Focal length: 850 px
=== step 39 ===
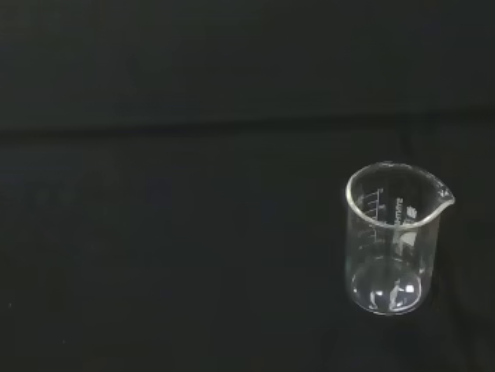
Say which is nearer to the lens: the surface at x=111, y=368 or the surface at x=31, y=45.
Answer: the surface at x=111, y=368
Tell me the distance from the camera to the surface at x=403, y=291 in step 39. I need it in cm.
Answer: roughly 61.4 cm
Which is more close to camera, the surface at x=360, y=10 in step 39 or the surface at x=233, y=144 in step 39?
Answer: the surface at x=233, y=144 in step 39
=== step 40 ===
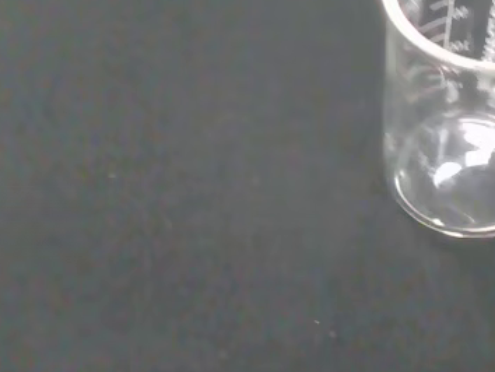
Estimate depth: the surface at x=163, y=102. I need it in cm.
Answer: roughly 35.7 cm
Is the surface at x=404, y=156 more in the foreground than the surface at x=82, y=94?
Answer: yes
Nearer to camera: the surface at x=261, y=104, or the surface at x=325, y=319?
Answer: the surface at x=325, y=319
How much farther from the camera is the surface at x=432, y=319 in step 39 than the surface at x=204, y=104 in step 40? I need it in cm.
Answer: 27.3 cm
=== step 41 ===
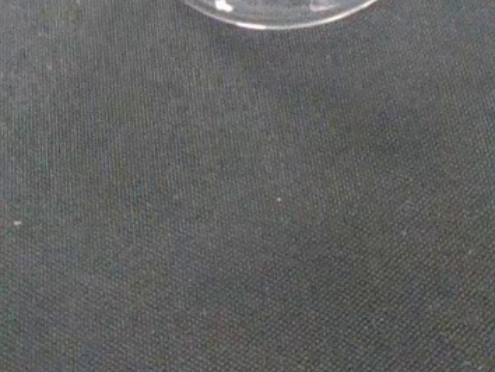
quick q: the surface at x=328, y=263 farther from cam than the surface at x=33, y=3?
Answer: no
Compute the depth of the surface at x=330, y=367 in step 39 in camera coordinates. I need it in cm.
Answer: roughly 59.9 cm
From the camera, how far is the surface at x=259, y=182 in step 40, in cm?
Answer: roughly 33.0 cm
